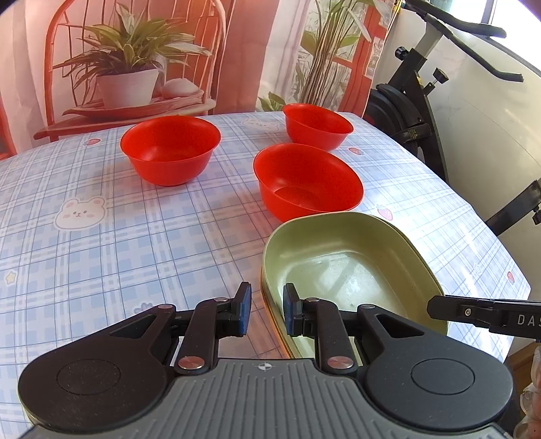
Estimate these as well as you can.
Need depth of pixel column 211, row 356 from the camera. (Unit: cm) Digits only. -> 6.1
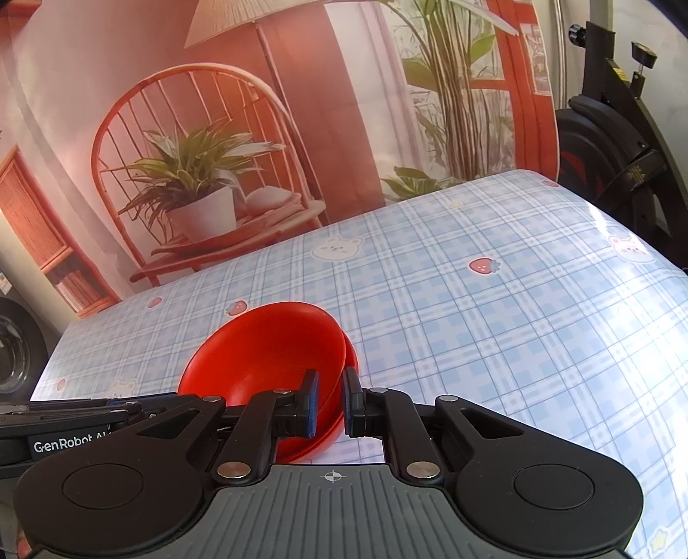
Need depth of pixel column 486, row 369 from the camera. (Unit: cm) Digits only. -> 21.1
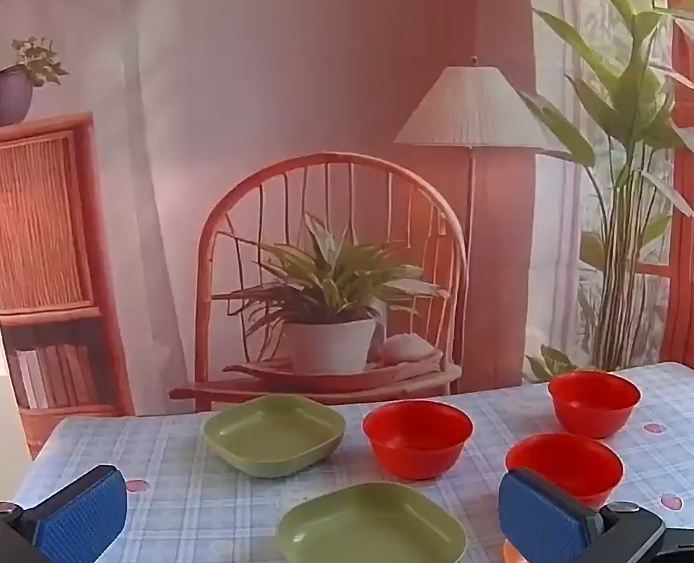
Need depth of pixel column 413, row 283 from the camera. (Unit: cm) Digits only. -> 91.2
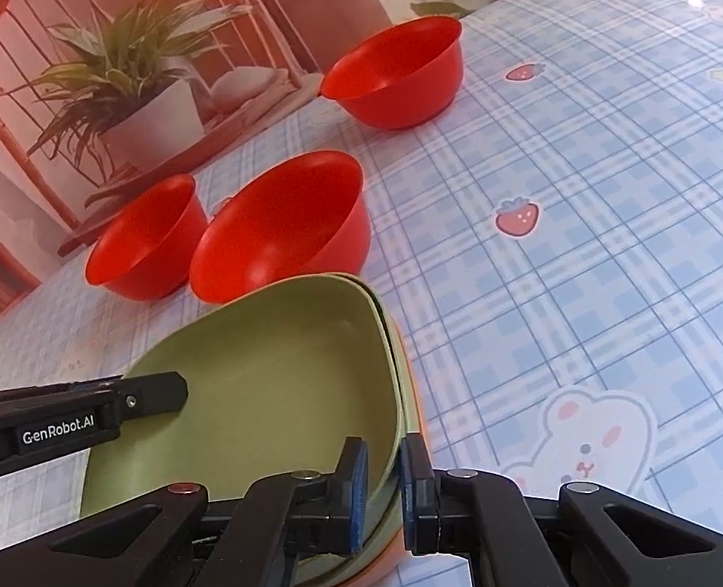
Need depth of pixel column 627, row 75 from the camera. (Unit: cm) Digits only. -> 31.8
